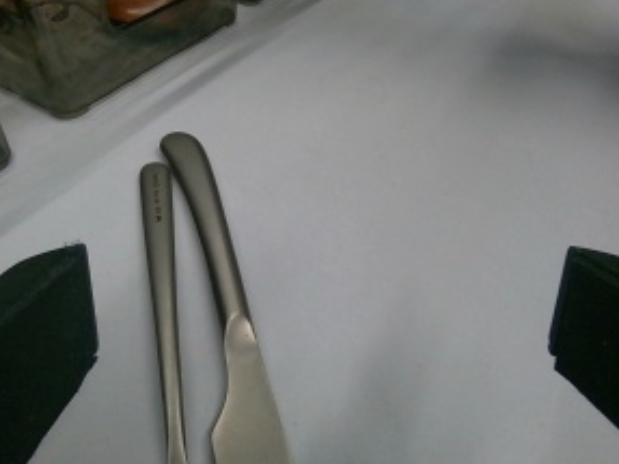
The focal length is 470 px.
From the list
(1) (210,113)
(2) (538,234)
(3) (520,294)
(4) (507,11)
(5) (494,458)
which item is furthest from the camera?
(4) (507,11)

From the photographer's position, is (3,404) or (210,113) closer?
(3,404)

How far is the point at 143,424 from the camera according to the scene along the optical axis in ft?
0.437

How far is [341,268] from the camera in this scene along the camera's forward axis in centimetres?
18.4

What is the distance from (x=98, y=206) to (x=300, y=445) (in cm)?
12.4

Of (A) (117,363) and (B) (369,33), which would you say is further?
(B) (369,33)

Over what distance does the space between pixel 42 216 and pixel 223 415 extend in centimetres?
11.0

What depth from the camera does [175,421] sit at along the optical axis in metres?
0.132

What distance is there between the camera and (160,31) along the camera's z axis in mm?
250

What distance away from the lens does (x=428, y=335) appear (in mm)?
169

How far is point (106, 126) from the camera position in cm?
22.5

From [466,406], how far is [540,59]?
0.277 metres

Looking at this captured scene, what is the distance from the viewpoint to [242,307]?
6.42 inches

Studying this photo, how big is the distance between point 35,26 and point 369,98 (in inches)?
6.79

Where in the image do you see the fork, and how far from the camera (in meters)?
[162,296], 0.157 meters

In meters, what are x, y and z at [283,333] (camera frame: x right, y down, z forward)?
(-0.009, 0.035, 0.161)

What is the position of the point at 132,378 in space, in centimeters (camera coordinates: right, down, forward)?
(-5.5, 4.6, 14.2)

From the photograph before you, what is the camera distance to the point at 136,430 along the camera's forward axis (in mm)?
132
